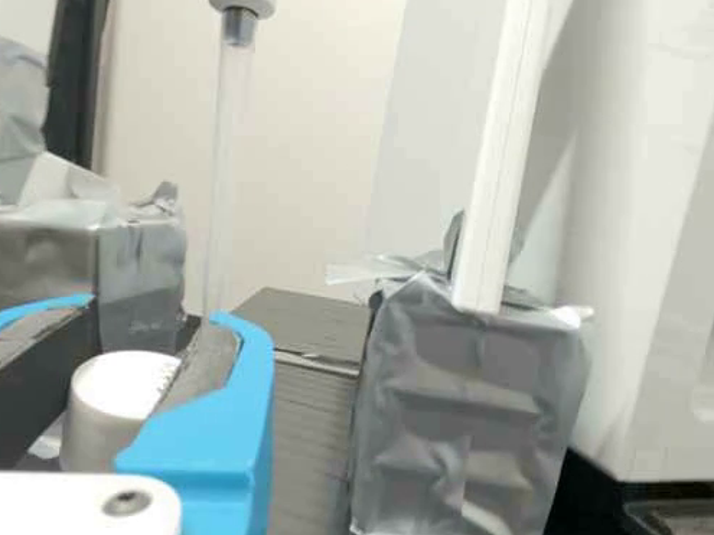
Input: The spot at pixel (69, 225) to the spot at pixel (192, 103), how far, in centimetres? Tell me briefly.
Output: Roughly 87cm.
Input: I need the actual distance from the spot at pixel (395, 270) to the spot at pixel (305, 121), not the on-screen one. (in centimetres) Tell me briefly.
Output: About 80cm.
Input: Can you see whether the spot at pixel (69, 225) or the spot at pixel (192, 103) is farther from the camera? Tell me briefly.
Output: That would be the spot at pixel (192, 103).
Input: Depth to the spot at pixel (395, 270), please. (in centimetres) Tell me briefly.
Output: The camera is 34cm from the spot at pixel (395, 270).
